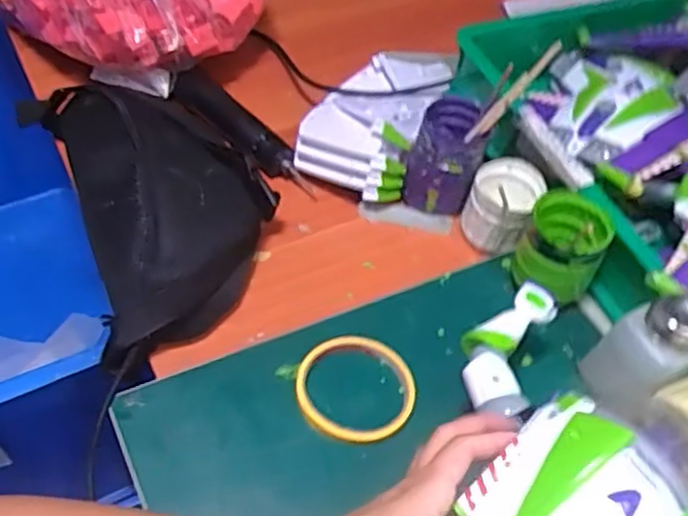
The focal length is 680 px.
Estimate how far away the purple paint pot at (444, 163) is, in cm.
63.5
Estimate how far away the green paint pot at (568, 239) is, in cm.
56.9
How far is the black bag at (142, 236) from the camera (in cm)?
61.4
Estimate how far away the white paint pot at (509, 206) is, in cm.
62.5
